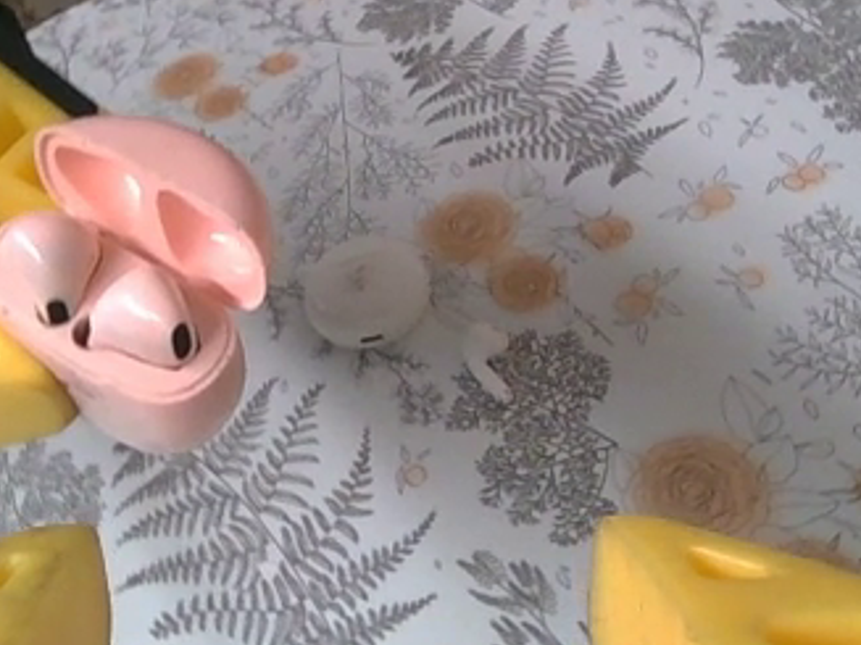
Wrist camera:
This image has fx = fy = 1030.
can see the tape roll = 0.
